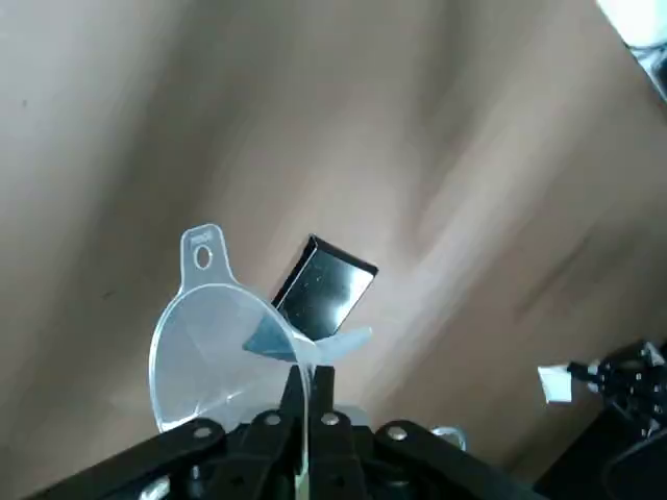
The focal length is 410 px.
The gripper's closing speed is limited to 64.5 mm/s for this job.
Question: Give me the depth of the funnel @ (203, 359). (in centimetres) Number only.
Answer: 20.1

Question: what is distance of point (393, 158) to the camera
(in centimetres) Number only.
Answer: 58.2

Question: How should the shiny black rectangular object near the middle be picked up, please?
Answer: Gently, by its edges

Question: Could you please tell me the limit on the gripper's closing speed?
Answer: 64.5 mm/s

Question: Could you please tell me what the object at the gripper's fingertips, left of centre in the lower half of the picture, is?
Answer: A translucent funnel

Question: If I'm looking through this camera, how far away is point (150, 479), in centimetres? Number only.
Answer: 8.9

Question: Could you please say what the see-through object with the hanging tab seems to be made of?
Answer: It seems to be made of translucent plastic.

